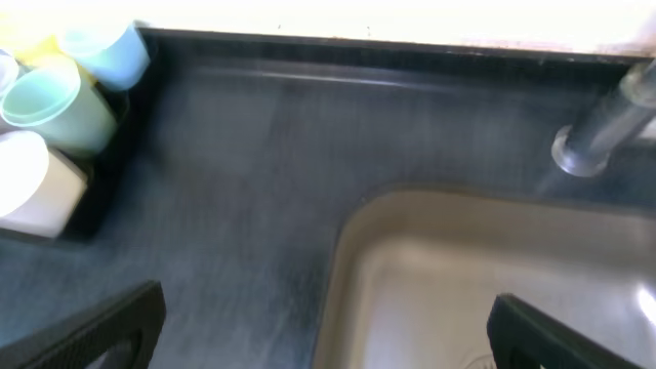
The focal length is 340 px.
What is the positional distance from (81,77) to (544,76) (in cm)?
46.9

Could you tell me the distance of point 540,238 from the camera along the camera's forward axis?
308mm

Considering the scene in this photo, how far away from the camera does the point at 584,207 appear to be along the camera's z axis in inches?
12.29

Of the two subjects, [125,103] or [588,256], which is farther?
[125,103]

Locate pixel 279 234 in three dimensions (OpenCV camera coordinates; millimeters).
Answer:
(-45, 45, 325)

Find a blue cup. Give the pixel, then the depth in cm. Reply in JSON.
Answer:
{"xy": [103, 51], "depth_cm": 34.6}

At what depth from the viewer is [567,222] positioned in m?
0.31

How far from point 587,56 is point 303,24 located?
0.949ft

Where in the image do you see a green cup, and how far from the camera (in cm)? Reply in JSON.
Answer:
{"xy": [56, 108], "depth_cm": 30.5}

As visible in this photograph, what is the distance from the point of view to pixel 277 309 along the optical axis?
296mm

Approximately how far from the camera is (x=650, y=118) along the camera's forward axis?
0.26m

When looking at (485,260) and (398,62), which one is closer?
(485,260)

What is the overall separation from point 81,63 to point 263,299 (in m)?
0.31

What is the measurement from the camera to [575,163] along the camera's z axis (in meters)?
0.32

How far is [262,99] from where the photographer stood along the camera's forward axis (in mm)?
397

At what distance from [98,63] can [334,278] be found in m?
0.33

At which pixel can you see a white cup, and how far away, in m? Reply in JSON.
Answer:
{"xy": [30, 185], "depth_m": 0.273}

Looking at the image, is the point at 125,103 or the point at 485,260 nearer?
the point at 485,260

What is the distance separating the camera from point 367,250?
1.044 ft

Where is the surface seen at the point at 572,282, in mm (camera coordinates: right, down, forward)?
(213, 82, 287)
